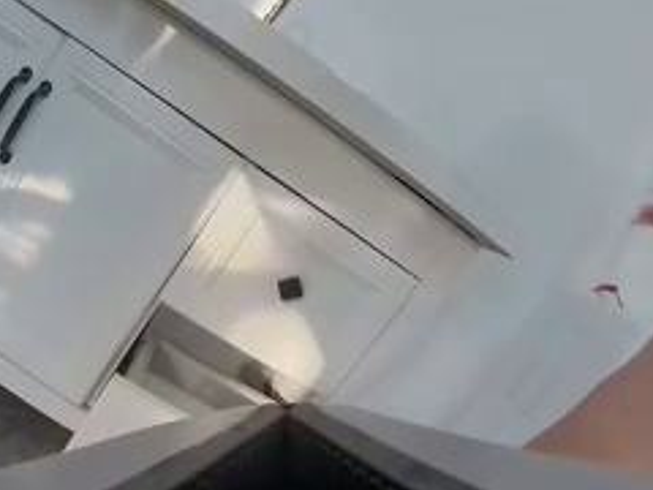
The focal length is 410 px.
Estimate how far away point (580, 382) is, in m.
0.755
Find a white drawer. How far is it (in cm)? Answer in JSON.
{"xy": [262, 240], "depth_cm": 55.2}
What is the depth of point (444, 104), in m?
1.013
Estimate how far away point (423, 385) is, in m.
1.046
